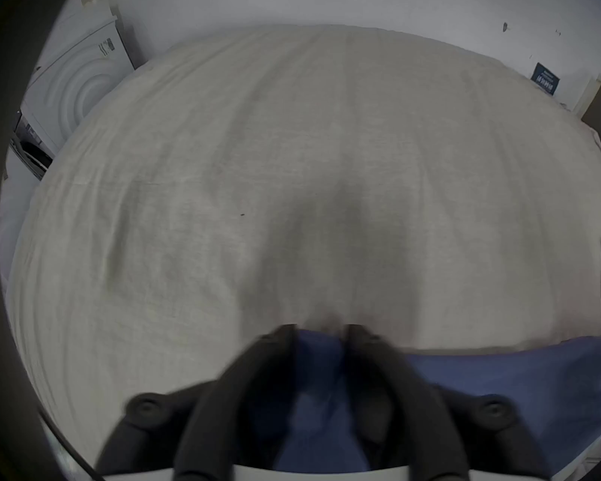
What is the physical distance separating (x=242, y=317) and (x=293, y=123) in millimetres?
161

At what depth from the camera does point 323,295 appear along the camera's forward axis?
11.4 cm

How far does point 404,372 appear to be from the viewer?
0.194 ft

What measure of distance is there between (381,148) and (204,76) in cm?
32.4

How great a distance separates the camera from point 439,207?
0.414ft

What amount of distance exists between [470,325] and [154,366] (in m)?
0.21

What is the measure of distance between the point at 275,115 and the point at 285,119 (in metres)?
0.01

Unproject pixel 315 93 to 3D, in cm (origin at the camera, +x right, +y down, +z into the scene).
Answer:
(1.3, -15.8, 19.3)

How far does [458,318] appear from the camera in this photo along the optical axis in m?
0.10

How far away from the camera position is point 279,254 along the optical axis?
0.414ft

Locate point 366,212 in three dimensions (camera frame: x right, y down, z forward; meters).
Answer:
(0.042, -0.018, 0.130)

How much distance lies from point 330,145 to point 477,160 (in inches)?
5.45

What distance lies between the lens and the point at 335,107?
17.8 centimetres

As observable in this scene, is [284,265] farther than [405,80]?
No

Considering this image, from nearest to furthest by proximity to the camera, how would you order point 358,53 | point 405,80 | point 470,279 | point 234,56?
point 470,279, point 405,80, point 358,53, point 234,56

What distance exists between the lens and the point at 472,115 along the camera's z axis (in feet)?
0.55

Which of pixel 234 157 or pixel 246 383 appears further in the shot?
pixel 234 157

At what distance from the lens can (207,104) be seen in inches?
8.34

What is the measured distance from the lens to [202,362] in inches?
4.18

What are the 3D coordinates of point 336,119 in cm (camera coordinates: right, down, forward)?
(3.1, -10.9, 16.9)

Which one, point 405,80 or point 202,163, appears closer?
point 202,163

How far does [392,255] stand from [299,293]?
0.06m

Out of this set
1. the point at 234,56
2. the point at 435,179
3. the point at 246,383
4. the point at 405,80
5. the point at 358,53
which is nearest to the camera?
the point at 246,383
